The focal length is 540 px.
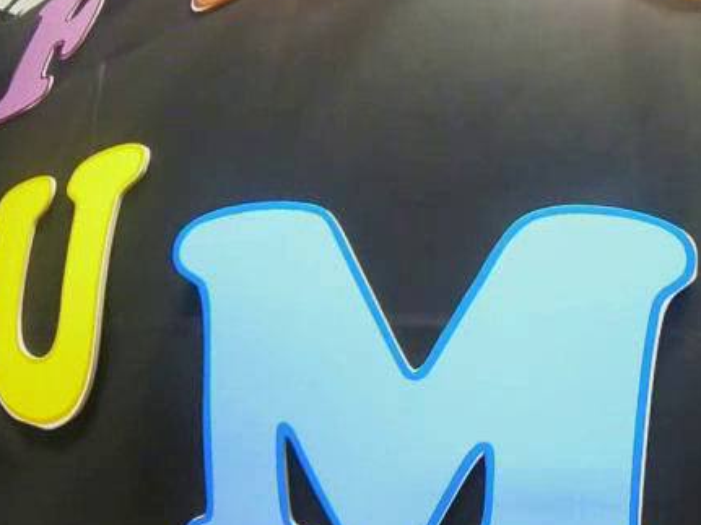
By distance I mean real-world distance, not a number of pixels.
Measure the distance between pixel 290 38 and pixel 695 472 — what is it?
49.3 cm

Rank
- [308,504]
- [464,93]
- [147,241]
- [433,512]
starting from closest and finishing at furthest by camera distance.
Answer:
[433,512], [308,504], [464,93], [147,241]

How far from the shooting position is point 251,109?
40.6 cm

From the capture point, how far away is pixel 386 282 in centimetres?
31.9

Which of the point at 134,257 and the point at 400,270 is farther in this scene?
the point at 134,257

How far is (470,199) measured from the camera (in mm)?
318

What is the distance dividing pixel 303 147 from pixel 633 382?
0.943 feet

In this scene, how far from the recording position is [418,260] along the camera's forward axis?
1.038 ft

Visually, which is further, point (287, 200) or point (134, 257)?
point (134, 257)

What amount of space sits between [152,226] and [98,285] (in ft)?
0.247

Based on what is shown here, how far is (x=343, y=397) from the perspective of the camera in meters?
0.302

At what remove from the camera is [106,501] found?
390 millimetres

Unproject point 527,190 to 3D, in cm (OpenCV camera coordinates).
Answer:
(10.6, -5.4, 30.8)

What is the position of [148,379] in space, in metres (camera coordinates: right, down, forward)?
(-0.161, 0.090, 0.376)

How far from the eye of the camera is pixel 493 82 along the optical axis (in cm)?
34.0

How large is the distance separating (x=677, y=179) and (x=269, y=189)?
0.274 meters

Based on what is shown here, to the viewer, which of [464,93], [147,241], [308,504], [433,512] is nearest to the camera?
[433,512]

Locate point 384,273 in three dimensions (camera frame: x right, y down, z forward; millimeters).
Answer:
(21, 8, 322)

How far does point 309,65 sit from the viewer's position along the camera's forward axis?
0.400 m

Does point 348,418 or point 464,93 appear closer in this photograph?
point 348,418

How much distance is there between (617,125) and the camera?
303mm

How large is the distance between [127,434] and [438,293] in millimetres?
283

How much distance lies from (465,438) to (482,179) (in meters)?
0.182
